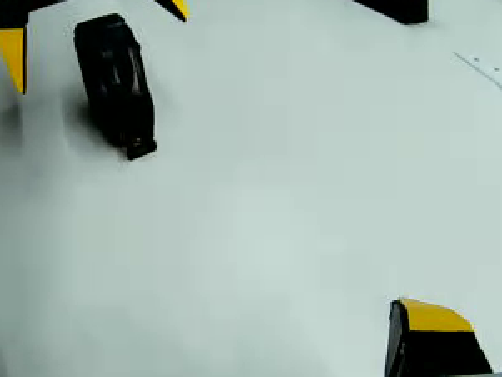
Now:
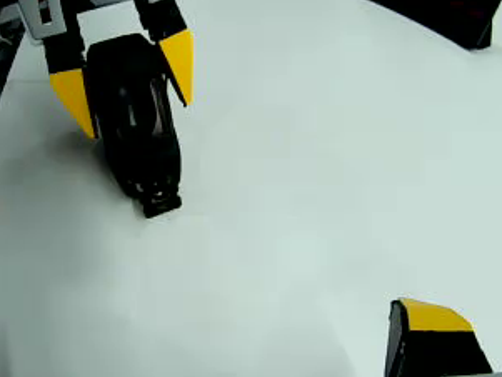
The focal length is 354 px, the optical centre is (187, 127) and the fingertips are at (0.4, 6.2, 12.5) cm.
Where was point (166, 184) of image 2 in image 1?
[144, 139]
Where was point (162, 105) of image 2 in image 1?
[139, 69]
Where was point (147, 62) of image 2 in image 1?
[125, 34]
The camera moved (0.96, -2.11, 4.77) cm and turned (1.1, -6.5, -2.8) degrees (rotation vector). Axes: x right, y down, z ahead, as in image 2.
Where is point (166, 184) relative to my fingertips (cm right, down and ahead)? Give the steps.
Match in image 1: (144, 139)
Lens distortion: small
Corrected for the turn = (144, 139) rotated by (-1.1, 6.5, 2.8) degrees = (184, 145)
Disparity in y = 145 - 184 = -39 px
Pixels from centre = 145 - 127 = 18 px
Depth = (focal length * move down - pixels from centre * move ahead) / disparity = (354 * (-2.11) - 18 * 4.77) / (-39) = (-746.94 - 85.86) / (-39) = -832.8 / (-39) = 21.4 cm
Right of the camera = (x - centre x) * depth / focal length = (166 - 187) * 21.4 / 354 = -1.3 cm
Down from the camera = (y - centre y) * depth / focal length = (184 - 127) * 21.4 / 354 = 3.4 cm
From the fingertips = (right, down, depth) - fingertips = (-1.3, 3.4, 21.4) - (0.4, 6.2, 12.5) = (-1.7, -2.8, 8.9) cm
Between the fingers? no
